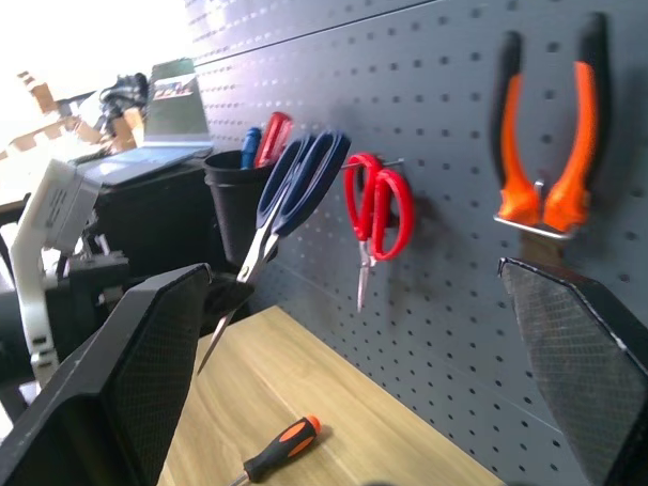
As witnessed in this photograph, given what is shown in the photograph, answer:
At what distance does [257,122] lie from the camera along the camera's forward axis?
54.7 cm

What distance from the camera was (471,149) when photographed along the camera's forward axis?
0.949 ft

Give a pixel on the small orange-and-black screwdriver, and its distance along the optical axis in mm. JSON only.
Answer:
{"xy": [280, 448], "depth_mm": 401}

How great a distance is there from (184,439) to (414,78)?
1.370ft

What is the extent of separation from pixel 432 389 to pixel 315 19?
1.214 ft

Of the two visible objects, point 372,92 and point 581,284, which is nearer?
point 581,284

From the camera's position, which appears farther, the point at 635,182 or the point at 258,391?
the point at 258,391

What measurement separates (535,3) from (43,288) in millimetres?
299

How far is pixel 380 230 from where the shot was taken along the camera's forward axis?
351mm

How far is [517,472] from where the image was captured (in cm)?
35.9

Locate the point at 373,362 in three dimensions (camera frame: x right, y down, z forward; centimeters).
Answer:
(5.9, 14.1, 49.3)

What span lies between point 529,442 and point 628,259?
18.8 cm

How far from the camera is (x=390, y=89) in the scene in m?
0.332

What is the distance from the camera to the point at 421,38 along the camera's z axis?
292 millimetres

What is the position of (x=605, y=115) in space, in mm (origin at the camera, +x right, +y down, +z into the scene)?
(134, -61, 198)

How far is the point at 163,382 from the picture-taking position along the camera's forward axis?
74 mm

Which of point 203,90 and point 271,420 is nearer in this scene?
point 271,420

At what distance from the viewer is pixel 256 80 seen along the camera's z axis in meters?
0.513
